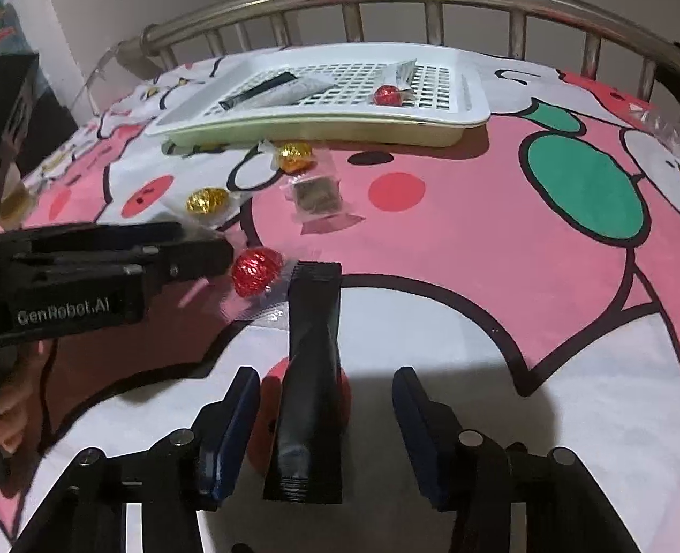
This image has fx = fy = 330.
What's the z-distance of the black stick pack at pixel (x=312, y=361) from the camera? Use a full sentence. In this image, the depth of the black stick pack at pixel (x=312, y=361) is roughly 12.0 cm.
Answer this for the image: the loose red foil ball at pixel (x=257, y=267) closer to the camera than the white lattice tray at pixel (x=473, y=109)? yes
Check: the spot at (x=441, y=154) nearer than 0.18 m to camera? no
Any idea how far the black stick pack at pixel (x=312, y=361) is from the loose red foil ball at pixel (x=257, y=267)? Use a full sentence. The actual distance between the black stick pack at pixel (x=312, y=361) and the loose red foil ball at pixel (x=257, y=267) is close to 5.5 cm.
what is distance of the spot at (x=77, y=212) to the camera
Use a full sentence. The camera sees the spot at (x=77, y=212) at a depth of 25.5 cm.
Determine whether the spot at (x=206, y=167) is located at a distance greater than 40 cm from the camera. no
